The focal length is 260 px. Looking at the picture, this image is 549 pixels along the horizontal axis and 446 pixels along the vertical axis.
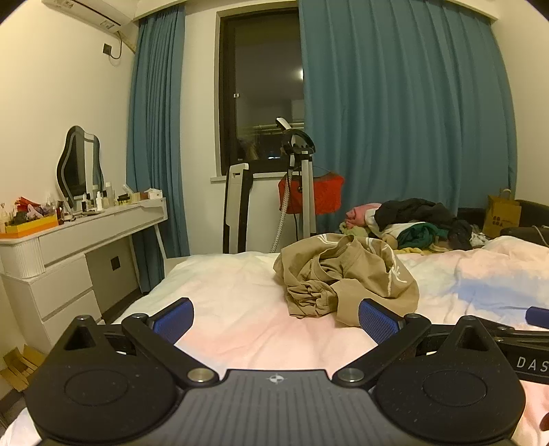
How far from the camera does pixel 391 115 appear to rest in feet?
4.887

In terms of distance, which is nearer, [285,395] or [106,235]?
[285,395]

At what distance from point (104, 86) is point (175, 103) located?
619mm

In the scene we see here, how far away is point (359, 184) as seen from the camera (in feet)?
5.356

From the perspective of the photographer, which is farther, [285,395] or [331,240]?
[331,240]

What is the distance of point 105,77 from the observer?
133.2 cm

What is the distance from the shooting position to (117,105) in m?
1.560

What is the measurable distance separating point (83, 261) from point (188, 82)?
5.219ft

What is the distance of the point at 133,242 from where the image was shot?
1880 mm

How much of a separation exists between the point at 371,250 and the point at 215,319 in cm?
32.3

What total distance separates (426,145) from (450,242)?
0.747 metres

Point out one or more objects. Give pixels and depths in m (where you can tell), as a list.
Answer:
- bed (233, 285): 0.563 m
- white worktop (85, 226): 0.959 m
- garment steamer stand (302, 178): 1.166 m
- dark window (264, 89)
- tan shirt (346, 274)
- wavy mirror (78, 165)

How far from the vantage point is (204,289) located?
1.756ft

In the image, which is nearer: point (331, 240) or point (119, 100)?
point (331, 240)

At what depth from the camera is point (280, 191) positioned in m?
1.453

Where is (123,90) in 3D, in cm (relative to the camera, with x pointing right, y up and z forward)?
(-127.7, 121.1, 158.5)

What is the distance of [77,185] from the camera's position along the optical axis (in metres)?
1.230

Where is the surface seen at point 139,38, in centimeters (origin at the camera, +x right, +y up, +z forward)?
(-124.4, 179.3, 153.7)
